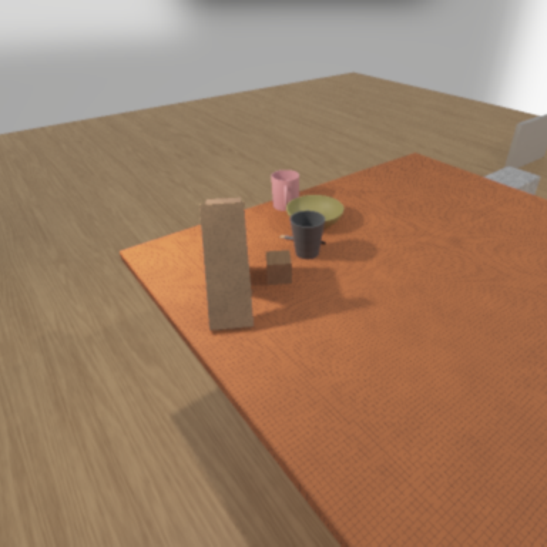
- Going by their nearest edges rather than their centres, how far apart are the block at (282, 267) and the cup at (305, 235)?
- Approximately 1.7 inches
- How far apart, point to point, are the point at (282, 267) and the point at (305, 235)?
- Approximately 4.0 inches
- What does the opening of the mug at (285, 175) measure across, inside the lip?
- Approximately 2.8 inches
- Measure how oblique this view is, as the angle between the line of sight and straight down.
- Approximately 54 degrees
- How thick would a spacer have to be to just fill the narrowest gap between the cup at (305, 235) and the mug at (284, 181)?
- Approximately 6.1 inches
